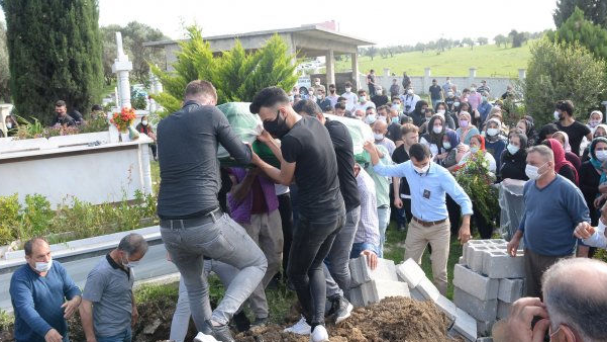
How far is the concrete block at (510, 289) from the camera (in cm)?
488.3
